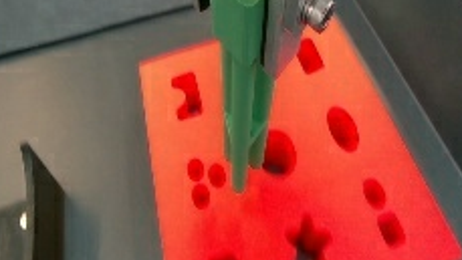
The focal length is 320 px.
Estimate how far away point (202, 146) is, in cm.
29.2
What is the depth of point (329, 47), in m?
0.346
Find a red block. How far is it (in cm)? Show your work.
Position in the image: (337, 218)
Endpoints: (157, 207), (416, 165)
Apparent span = sqrt((416 - 157)**2 + (207 - 165)**2) = 262 px
Actual span ~ 23.0 cm
Depth = focal length * actual span / apparent span = 320 * 23.0 / 262 = 28.1 cm
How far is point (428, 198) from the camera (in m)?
0.265
